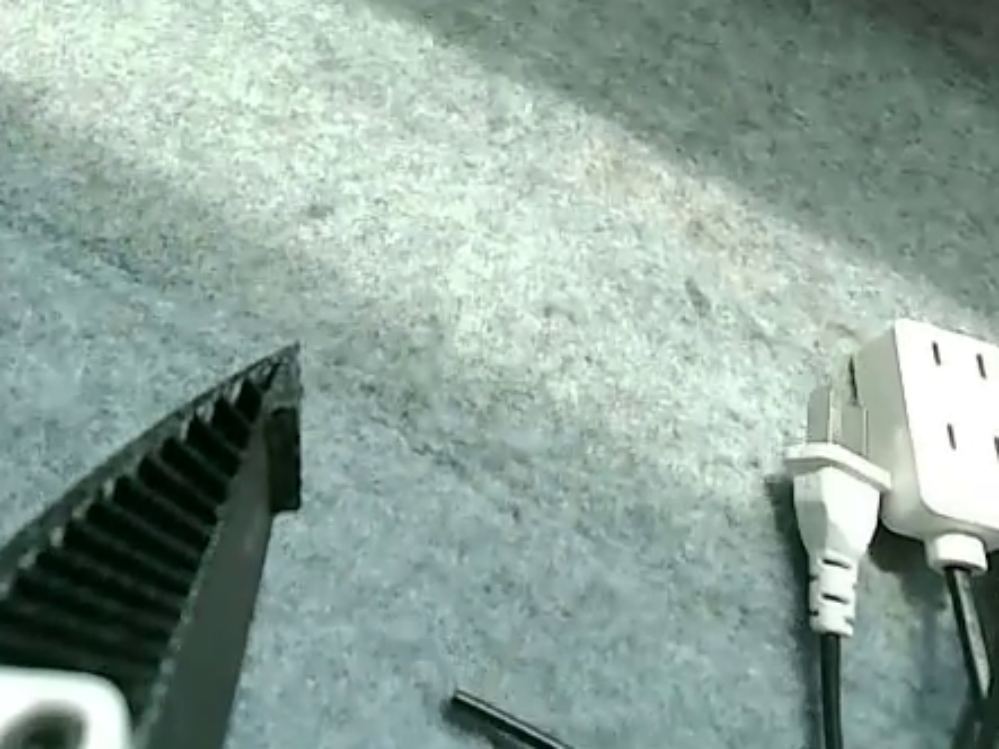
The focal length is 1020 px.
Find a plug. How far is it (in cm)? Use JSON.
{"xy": [934, 389], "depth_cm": 23.3}
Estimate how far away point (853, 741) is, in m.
0.211
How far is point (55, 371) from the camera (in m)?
0.214
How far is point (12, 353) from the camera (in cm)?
21.4
